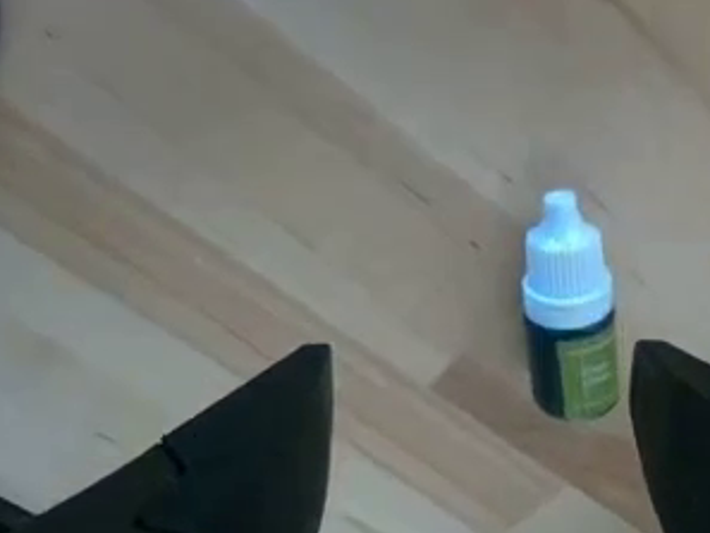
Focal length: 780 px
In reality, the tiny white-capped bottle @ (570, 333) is 0.7 in wide.
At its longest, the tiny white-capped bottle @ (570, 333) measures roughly 1.9 in.
